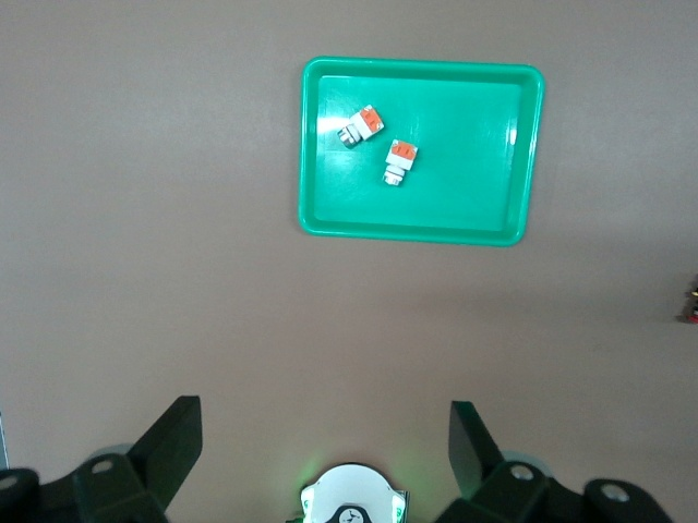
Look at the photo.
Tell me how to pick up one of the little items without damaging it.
Grip its sides gently.
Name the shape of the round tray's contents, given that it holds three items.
The tray is actually rectangular and holds only two items, both small and roughly blocky.
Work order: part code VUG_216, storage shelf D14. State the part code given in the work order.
VUG_216
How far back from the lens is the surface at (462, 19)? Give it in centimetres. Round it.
~59 cm
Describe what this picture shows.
A top-down view of a plain greyish surface with a green rectangular tray holding two small white and orange objects, with black gripper fingers and a white rounded device at the bottom edge.
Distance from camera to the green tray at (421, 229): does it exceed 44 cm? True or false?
True
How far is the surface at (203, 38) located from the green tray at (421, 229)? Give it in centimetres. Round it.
~43 cm
